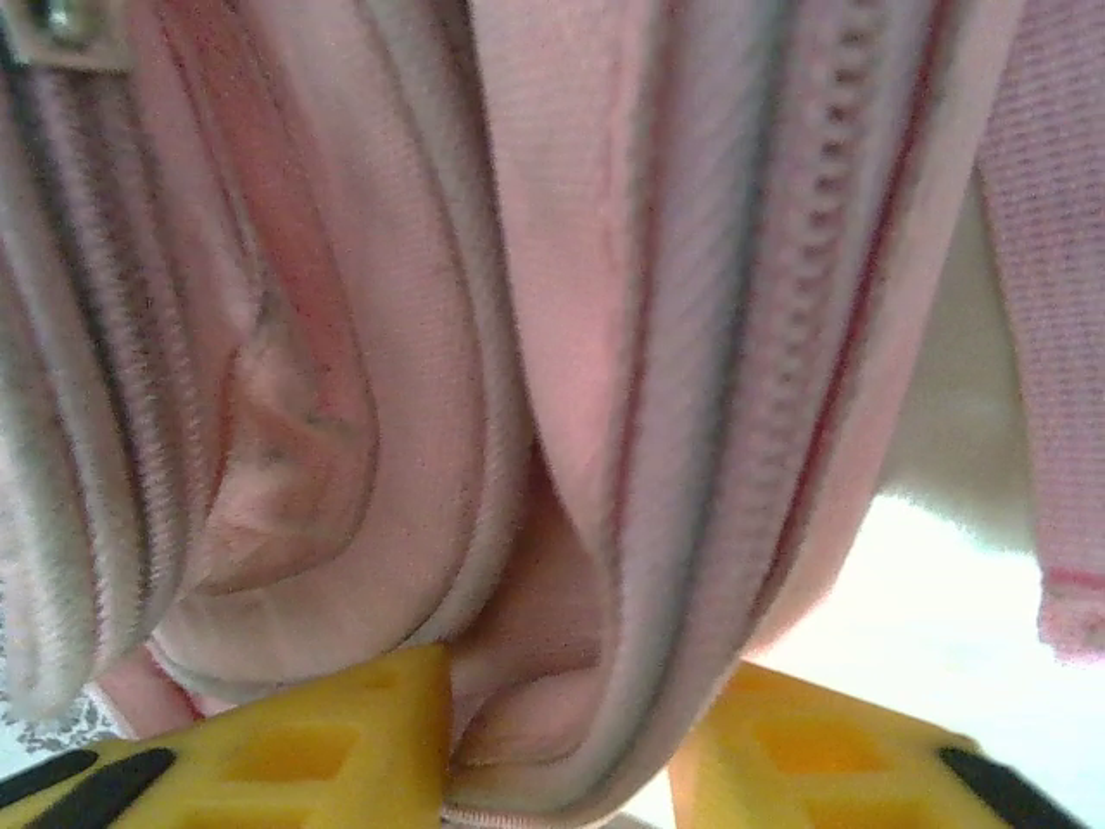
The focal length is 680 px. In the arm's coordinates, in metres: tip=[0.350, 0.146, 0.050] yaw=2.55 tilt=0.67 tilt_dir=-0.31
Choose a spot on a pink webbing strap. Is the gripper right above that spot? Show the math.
Pink webbing strap: pixel (1041, 159)
Where the gripper would land: (557, 678)
Gap right in the image ≈ 0.030 m
Gap up in the image ≈ 0.066 m
Image right, in the arm's axes = (cos(yaw), sin(yaw)) = (cos(2.55), sin(2.55)) = (-0.830, 0.558)
Image up, in the arm's axes = (-sin(yaw), cos(yaw)) = (-0.558, -0.830)
Move = gap right × image right + gap up × image up = 0.030 × (-0.830, 0.558) + 0.066 × (-0.558, -0.830) = (-0.062, -0.038) m
New position = tip + move = (0.350, 0.146) + (-0.062, -0.038) = (0.288, 0.108) m
Length of the move = √((-0.062)² + (-0.038)²) = 0.073 m
Lined up (within 0.02 m)? 0.073 ≥ 0.02, so no
